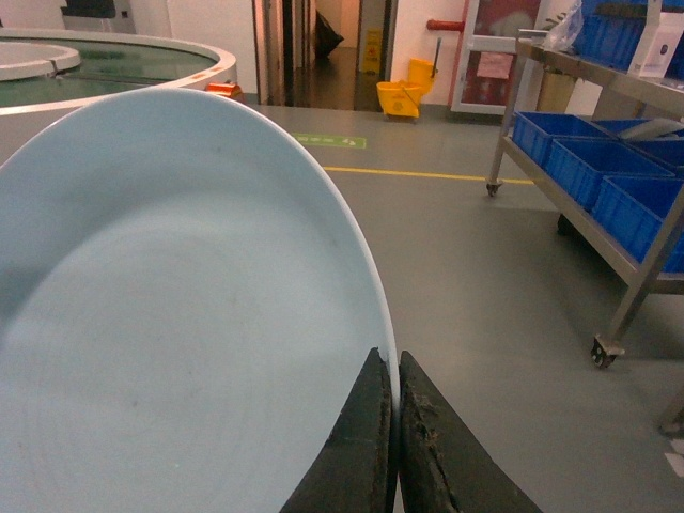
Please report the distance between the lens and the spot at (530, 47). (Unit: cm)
It's roughly 215.3 centimeters from the lens.
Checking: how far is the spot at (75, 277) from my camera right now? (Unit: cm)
Approximately 15.5 centimeters.
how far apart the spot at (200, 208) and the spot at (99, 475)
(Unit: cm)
About 8.7 centimeters.
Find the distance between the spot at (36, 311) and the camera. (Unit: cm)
The camera is 15.5 centimeters from the spot at (36, 311).
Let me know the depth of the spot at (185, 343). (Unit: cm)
About 13.2 centimeters from the camera.
